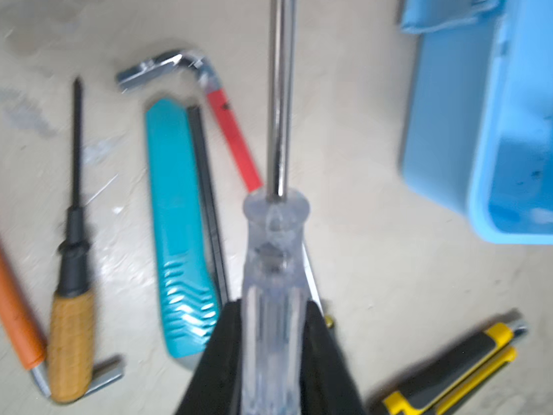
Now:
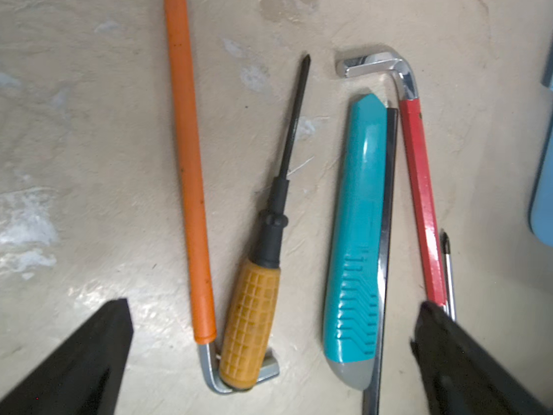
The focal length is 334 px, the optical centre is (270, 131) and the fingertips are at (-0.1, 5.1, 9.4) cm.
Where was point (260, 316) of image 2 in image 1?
[67, 340]
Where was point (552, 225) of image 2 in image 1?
[418, 179]
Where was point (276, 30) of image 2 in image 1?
[35, 61]
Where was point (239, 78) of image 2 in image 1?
[7, 122]
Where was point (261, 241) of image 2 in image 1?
[62, 273]
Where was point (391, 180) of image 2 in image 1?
[207, 178]
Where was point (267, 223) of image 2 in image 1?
[64, 256]
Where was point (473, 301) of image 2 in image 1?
[344, 266]
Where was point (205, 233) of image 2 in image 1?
[10, 275]
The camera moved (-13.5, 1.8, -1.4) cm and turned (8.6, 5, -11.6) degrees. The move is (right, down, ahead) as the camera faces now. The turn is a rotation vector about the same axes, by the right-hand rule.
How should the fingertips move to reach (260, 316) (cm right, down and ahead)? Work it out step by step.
Match in image 1: (67, 340)
Lens distortion: small
With the camera's turn undone = (67, 340) rotated by (-8.6, -5, 11.6) degrees = (-53, 377)
Shift in x = -53 - 260 = -313 px
Pixels from centre = -53 - 270 = -323 px
Depth = (focal length × move right - pixels from centre × move ahead) / shift = (334 × (-13.5) - (-323) × (-1.4)) / (-313) = (-4509 - 452.2) / (-313) = -4961.2 / (-313) = 15.9 cm
Right of the camera ≈ -0.5 cm
Down from the camera ≈ 8.3 cm
From the fingertips = (right, down, depth) - fingertips = (-0.5, 8.3, 15.9) - (-0.1, 5.1, 9.4) = (-0.4, 3.2, 6.5) cm
Would closing now pinch that exact spot? no
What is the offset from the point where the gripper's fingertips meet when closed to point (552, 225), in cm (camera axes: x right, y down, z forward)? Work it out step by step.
Match in image 1: (418, 179)
Lens distortion: small
With the camera's turn undone = (418, 179) rotated by (-8.6, -5, 11.6) degrees = (372, 255)
Shift in x = 372 - 552 = -180 px
Pixels from centre = 372 - 270 = 102 px
Depth = (focal length × move right - pixels from centre × move ahead) / shift = (334 × (-13.5) - 102 × (-1.4)) / (-180) = (-4509 - (-142.8)) / (-180) = -4366.2 / (-180) = 24.3 cm
Right of the camera ≈ 20.7 cm
Down from the camera ≈ 6.5 cm
From the fingertips = (right, down, depth) - fingertips = (20.7, 6.5, 24.3) - (-0.1, 5.1, 9.4) = (20.8, 1.4, 14.9) cm
Would closing now pinch that exact spot? no
